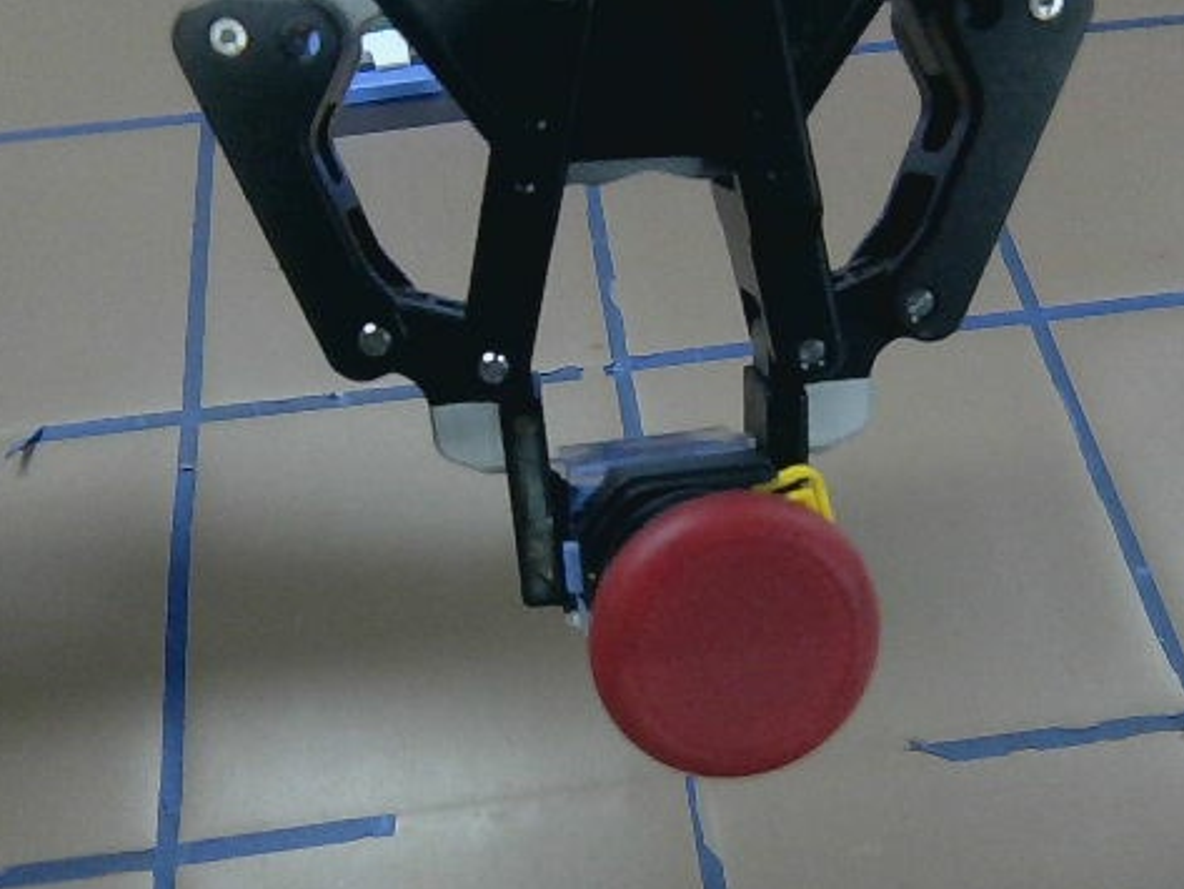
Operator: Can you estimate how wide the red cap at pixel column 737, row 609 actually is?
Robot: 45mm.
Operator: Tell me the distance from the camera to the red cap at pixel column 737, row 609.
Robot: 182mm.
